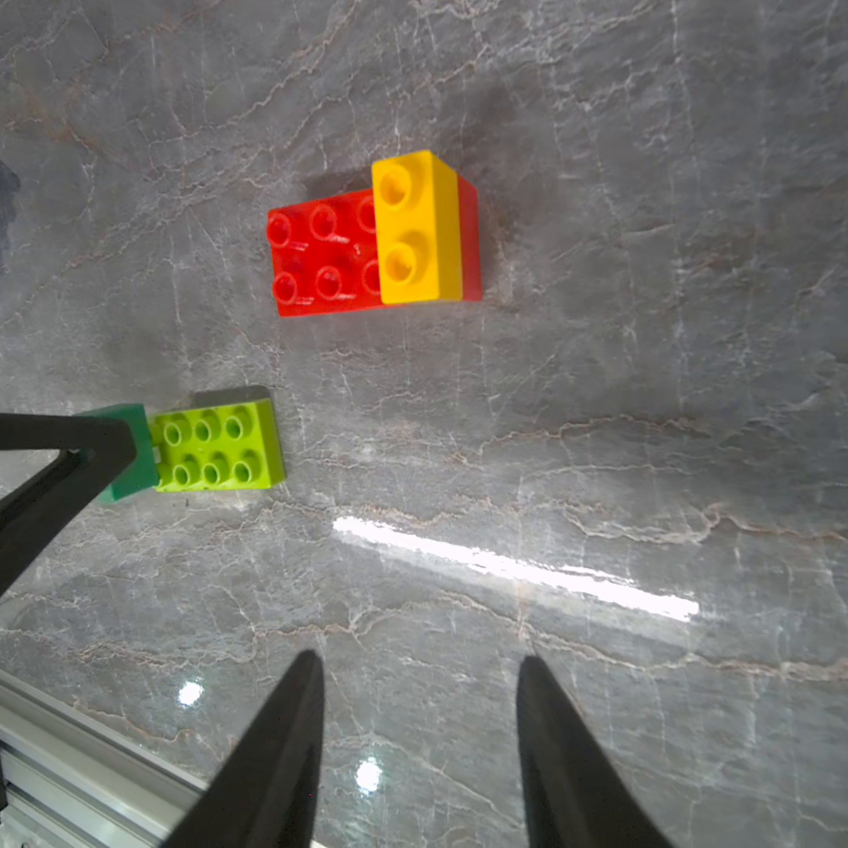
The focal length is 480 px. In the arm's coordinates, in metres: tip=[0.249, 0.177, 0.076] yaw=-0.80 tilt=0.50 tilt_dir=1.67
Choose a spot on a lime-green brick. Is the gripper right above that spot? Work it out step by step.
Lime-green brick: pixel (217, 446)
Spot straight below the gripper: (498, 541)
Gap right in the picture ≈ -0.111 m
Gap up in the picture ≈ 0.022 m
Picture right, in the arm's axes = (cos(yaw), sin(yaw)) = (cos(-0.80), sin(-0.80)) = (0.697, -0.717)
Picture up, in the arm's axes = (-sin(yaw), cos(yaw)) = (0.717, 0.697)
Move = gap right × picture right + gap up × picture up = -0.111 × (0.697, -0.717) + 0.022 × (0.717, 0.697) = (-0.062, 0.095) m
Goal = tip + move = (0.249, 0.177) + (-0.062, 0.095) = (0.187, 0.272) m
Length of the move = √((-0.062)² + 0.095²) = 0.113 m
Lined up (within 0.02 m)? 0.113 ≥ 0.02, so no
